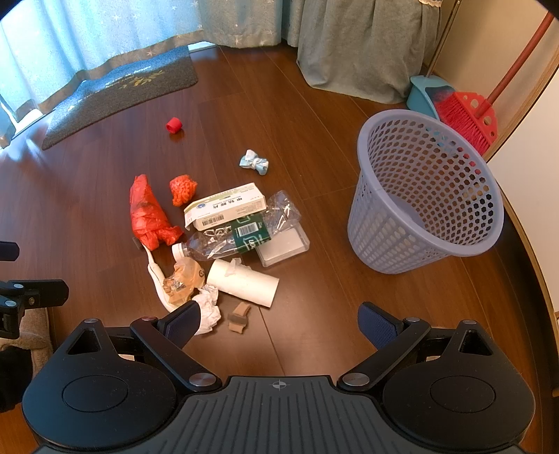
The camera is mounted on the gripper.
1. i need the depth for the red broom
47.3cm
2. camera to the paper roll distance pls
40.7cm
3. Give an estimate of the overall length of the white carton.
13.8cm
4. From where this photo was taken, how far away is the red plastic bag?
41.3cm
